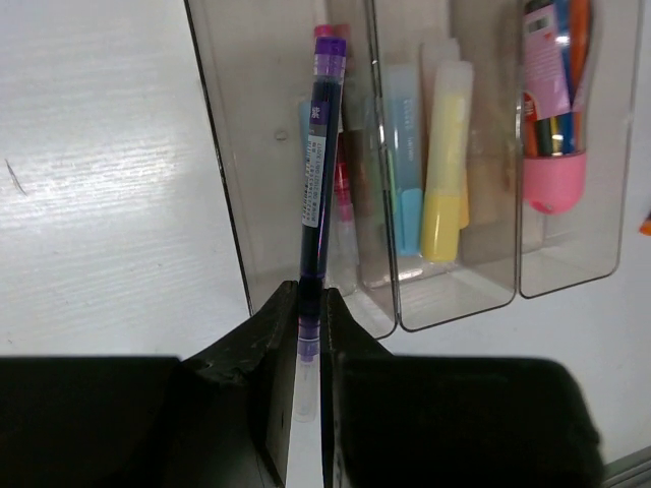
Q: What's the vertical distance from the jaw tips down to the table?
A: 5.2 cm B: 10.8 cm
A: B
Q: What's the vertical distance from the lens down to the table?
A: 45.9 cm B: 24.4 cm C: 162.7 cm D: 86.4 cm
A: B
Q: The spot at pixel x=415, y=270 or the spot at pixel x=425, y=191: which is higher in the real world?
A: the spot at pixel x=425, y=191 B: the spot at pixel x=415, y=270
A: A
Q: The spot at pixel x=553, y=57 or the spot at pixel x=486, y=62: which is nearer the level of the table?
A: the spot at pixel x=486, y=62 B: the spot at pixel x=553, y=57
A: A
